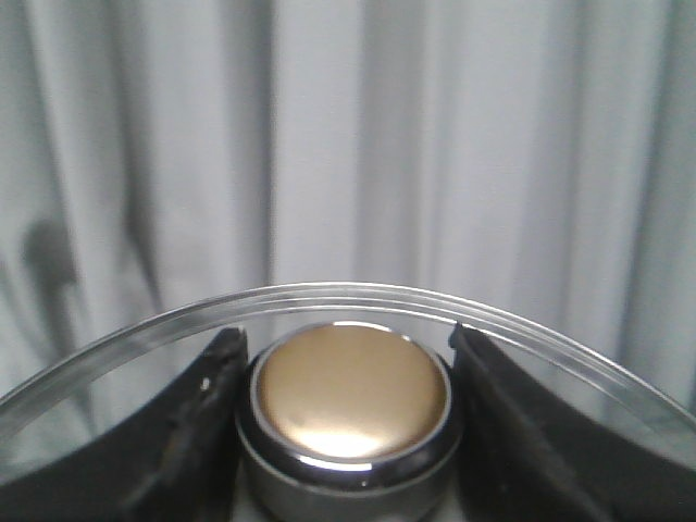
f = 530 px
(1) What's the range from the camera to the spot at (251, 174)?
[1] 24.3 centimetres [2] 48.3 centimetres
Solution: 2
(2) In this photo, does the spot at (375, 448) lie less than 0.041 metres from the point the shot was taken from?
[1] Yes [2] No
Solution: 2
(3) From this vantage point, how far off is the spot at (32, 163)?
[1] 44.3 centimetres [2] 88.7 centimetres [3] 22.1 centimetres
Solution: 1
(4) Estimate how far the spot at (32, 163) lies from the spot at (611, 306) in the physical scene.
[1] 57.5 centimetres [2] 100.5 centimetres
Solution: 1
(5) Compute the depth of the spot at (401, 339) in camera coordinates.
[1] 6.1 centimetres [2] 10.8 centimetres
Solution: 2
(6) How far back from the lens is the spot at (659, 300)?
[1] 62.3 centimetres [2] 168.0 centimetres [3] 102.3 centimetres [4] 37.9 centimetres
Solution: 1
